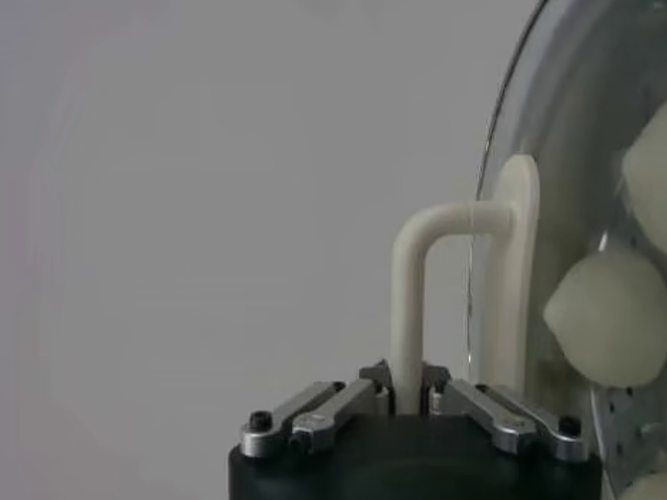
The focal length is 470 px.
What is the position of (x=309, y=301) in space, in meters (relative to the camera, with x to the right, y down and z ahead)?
(-0.025, 0.058, 0.536)

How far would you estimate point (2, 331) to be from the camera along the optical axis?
562mm

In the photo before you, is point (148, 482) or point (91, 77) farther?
point (148, 482)

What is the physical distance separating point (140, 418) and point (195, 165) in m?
0.301

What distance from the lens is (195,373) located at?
55.8 cm

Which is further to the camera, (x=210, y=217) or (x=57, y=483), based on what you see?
(x=57, y=483)

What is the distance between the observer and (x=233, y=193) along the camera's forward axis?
52.3 centimetres

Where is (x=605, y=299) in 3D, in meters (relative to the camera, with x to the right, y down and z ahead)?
(0.126, 0.023, 0.205)

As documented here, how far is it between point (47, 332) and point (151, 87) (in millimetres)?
297

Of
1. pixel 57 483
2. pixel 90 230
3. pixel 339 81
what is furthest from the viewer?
pixel 57 483

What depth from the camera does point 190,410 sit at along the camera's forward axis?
566 mm

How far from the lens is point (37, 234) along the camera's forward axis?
54.3 cm

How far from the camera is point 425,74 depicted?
0.486 metres

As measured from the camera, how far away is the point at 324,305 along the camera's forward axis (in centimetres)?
53.6

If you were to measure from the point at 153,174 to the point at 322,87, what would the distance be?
0.670ft

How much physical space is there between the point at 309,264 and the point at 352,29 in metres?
0.251

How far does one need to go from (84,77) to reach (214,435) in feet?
1.370

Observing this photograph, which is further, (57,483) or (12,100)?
(57,483)

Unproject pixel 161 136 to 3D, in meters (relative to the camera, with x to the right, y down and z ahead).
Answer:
(-0.180, -0.120, 0.519)

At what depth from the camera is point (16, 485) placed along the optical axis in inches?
23.41

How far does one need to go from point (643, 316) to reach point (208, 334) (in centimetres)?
44.7

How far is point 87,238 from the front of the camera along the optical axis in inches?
21.31

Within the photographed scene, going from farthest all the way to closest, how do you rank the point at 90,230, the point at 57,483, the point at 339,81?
the point at 57,483 → the point at 90,230 → the point at 339,81
